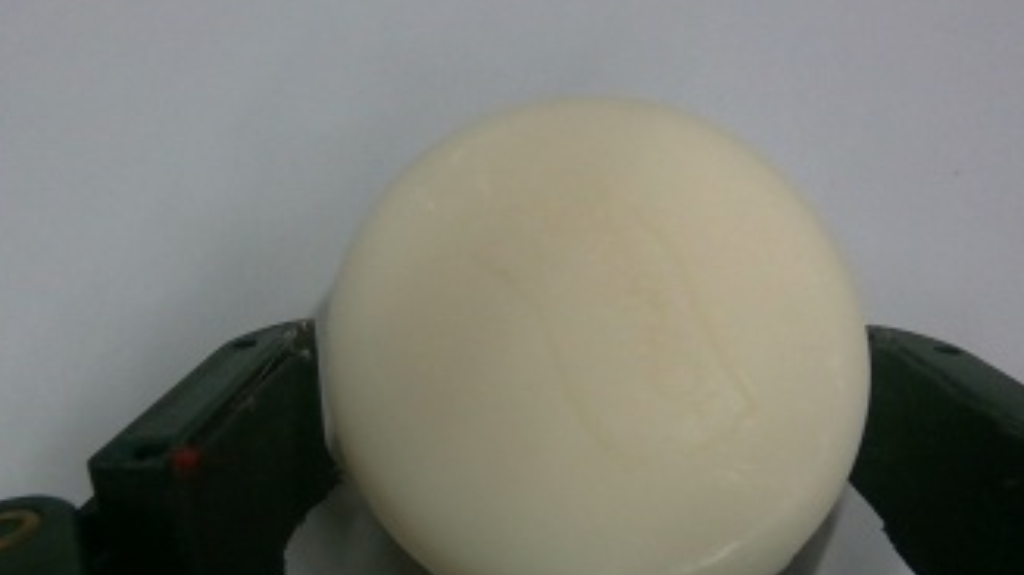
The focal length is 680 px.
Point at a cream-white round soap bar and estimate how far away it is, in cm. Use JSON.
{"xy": [597, 332], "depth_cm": 7.6}
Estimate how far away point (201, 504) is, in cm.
6.4
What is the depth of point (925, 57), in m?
0.13
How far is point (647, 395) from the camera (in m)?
0.07
